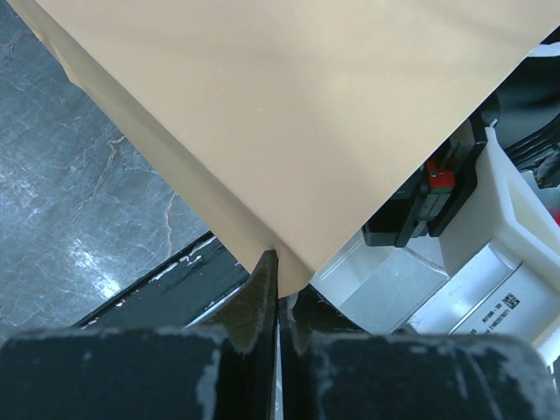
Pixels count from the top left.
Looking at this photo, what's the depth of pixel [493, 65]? About 12.0 cm
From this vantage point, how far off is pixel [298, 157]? About 12.7 cm
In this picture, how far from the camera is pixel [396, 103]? About 12.2 cm
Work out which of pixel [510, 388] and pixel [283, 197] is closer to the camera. Pixel [510, 388]
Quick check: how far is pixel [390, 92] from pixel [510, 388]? About 10.9 cm
